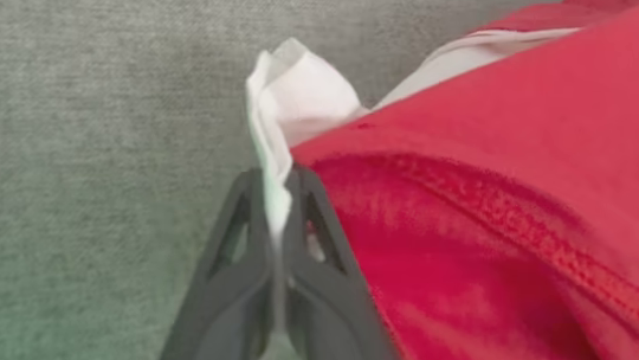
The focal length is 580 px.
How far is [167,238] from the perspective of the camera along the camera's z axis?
139 mm

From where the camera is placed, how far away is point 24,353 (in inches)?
4.64

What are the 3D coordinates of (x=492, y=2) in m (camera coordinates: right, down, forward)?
(0.071, -0.072, 0.235)

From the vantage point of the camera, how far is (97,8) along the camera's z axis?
0.15 meters

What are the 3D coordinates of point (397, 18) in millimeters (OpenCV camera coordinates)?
(27, -57, 203)

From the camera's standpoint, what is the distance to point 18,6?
0.14m

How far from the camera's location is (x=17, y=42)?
0.13 metres

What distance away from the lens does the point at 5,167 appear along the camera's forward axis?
12.5cm

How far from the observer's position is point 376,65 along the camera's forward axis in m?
0.19

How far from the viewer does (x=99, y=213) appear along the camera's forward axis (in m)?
0.13

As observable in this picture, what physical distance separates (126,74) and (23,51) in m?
0.03

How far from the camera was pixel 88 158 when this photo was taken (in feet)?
0.44

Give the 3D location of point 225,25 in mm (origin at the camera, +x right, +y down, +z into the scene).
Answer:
(-28, -45, 166)

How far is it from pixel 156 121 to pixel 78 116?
0.062ft
